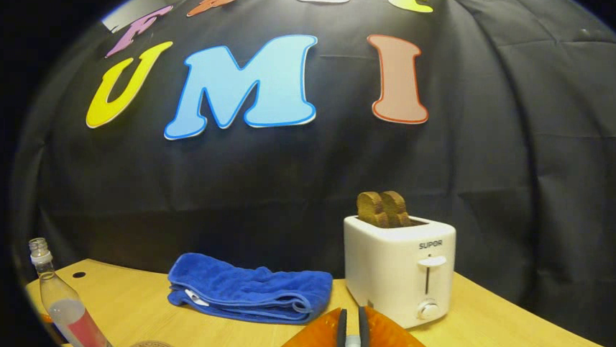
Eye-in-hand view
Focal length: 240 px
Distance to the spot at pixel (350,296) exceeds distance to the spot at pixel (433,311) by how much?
by 6.1 inches

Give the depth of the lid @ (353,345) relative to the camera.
Depth: 3.0 inches.

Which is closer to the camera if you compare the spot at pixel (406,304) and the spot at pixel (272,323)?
The spot at pixel (406,304) is closer.

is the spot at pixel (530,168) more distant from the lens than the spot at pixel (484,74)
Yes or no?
No

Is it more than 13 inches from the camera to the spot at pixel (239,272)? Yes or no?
Yes

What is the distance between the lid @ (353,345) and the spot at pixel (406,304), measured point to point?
Roughly 8.3 inches.

